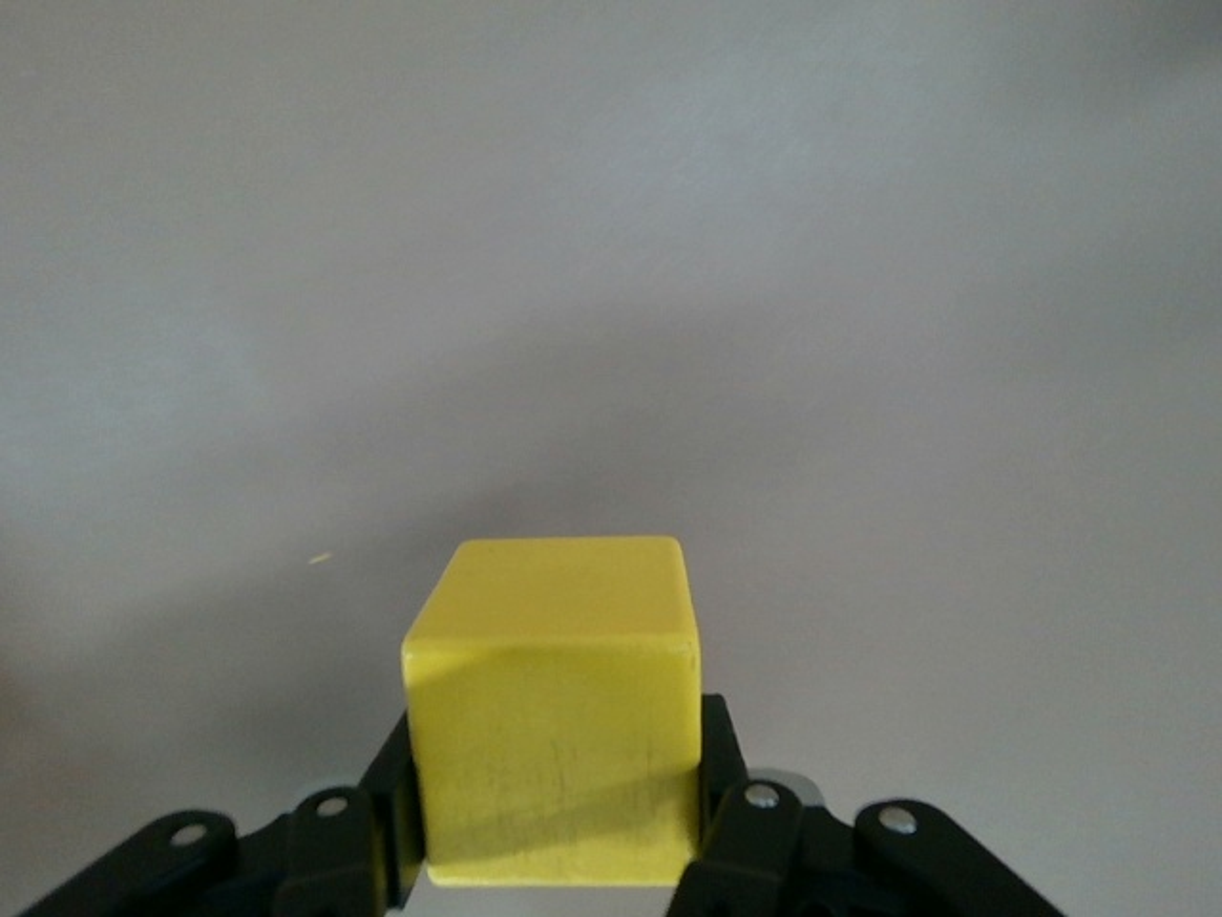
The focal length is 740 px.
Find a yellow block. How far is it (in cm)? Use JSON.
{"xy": [554, 648], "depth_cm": 12.3}
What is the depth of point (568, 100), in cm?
38.3
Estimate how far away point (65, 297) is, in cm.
42.0
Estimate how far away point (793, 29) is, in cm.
37.0
